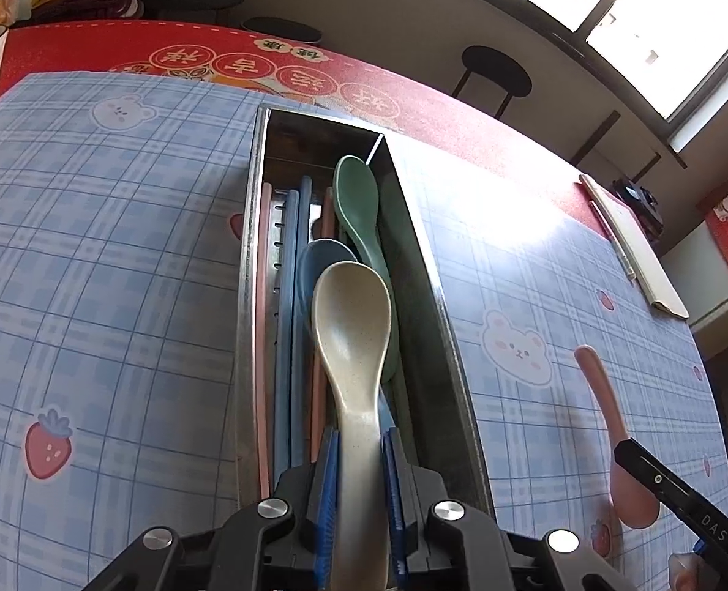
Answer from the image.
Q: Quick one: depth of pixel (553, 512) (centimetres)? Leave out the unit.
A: 17.9
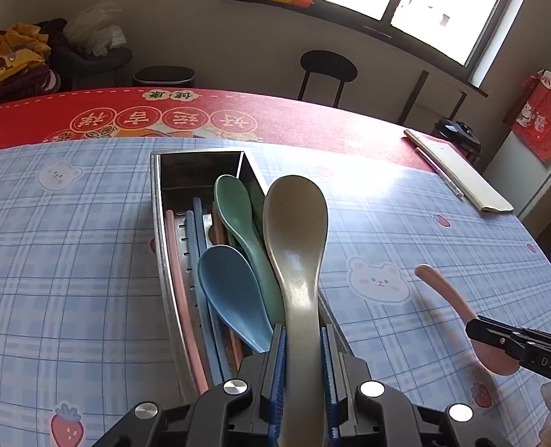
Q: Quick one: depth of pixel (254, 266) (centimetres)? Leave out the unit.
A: 20.8
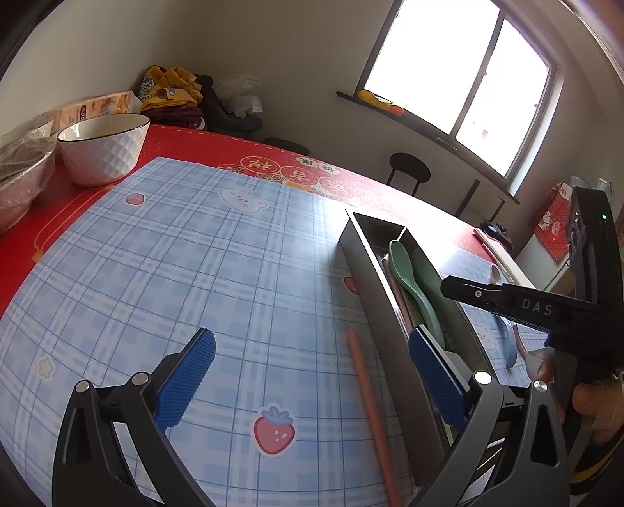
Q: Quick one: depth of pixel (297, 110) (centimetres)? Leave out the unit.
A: 103.2
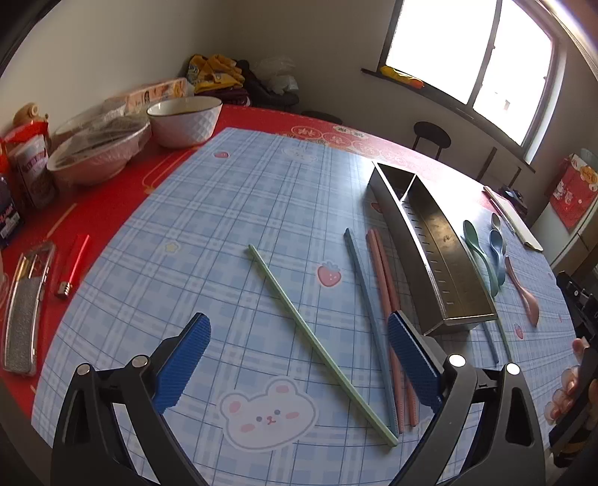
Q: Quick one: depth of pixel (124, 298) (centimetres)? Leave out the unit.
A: 16.2
